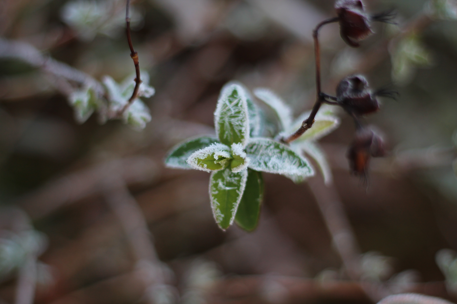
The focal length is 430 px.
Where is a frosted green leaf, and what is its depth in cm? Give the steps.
Location: (276, 158)
Opposite edges: (246, 147), (313, 172)
Size in pixels = √((313 - 246)² + (172 - 147)²) = 72 px
True size ≈ 1.7 cm
Depth = focal length · true size / size in pixels = 430 · 1.7 / 72 = 10.2 cm
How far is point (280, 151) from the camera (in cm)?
10.4
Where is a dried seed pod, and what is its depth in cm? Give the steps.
Location: (364, 150)
Opposite edges: (354, 173), (373, 131)
Size in pixels = √((373 - 354)² + (173 - 131)²) = 46 px
True size ≈ 1.1 cm
Depth = focal length · true size / size in pixels = 430 · 1.1 / 46 = 10.3 cm
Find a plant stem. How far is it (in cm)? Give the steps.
Location: (318, 84)
Opposite edges: (294, 140), (327, 19)
Size in pixels = √((327 - 294)² + (140 - 19)²) = 125 px
True size ≈ 2.8 cm
Depth = focal length · true size / size in pixels = 430 · 2.8 / 125 = 9.6 cm
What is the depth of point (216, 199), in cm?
10.1
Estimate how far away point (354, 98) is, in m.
0.10
